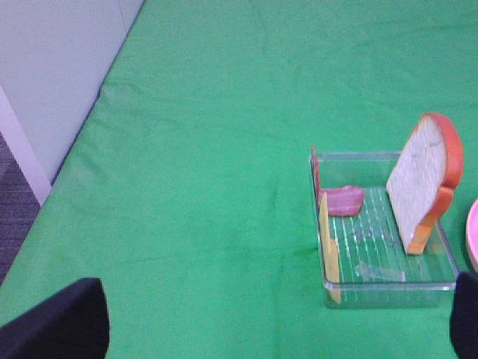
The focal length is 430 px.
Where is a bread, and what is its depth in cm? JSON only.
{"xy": [424, 180], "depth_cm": 46.0}
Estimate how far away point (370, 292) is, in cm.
42.7
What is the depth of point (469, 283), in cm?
11.2
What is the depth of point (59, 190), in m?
0.555
